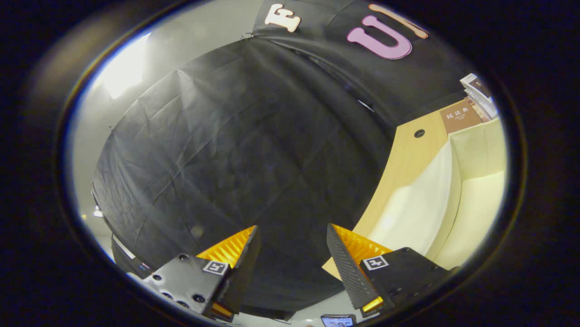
Query: closer to camera: the surface at 351,96 or the surface at 345,224? Tell me briefly.
Result: Looks like the surface at 345,224.
Query: Find the black cloth wall. Give the pixel, then the depth in mm.
Result: 253,159, 564 millimetres
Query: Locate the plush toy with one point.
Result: I can't spot any plush toy.
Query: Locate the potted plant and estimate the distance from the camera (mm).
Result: I can't tell, because I don't see any potted plant.
Query: What distance separates the light wooden tabletop from the camera? (Unit: mm) Tell me briefly.
Result: 479 millimetres, roughly.
